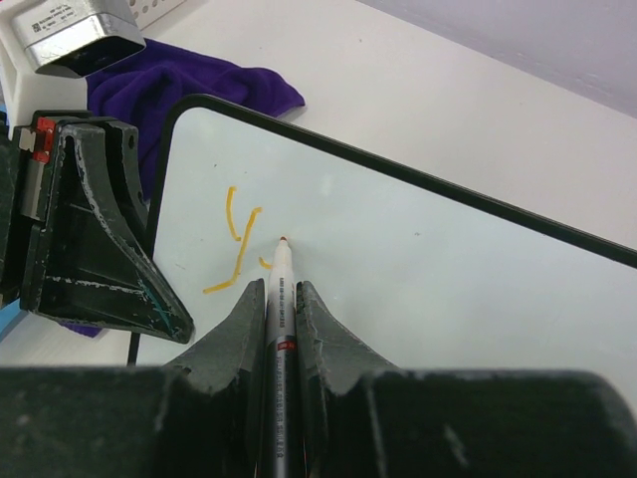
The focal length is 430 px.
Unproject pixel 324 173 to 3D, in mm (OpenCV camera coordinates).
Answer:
(2, -28, 184)

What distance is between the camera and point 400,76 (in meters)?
0.496

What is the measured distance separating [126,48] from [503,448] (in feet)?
0.710

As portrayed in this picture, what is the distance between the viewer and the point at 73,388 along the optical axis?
0.106ft

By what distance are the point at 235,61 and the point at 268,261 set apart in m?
0.351

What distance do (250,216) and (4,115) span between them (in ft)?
0.475

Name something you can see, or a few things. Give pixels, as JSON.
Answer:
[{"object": "slim white marker", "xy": [282, 264]}]

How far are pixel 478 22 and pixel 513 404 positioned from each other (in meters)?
0.582

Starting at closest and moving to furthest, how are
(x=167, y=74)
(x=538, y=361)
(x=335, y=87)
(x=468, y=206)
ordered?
(x=468, y=206)
(x=538, y=361)
(x=167, y=74)
(x=335, y=87)

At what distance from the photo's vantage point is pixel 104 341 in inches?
12.16

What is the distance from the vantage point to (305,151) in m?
0.182

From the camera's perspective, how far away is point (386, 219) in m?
0.187

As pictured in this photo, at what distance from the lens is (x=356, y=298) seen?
201 millimetres

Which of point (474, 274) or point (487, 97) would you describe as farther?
point (487, 97)

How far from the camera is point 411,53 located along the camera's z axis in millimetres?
517

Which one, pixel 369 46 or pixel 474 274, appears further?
pixel 369 46

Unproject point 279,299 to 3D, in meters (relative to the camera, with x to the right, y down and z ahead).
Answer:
(-0.012, 0.018, 0.129)

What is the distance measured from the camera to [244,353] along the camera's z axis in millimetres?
85
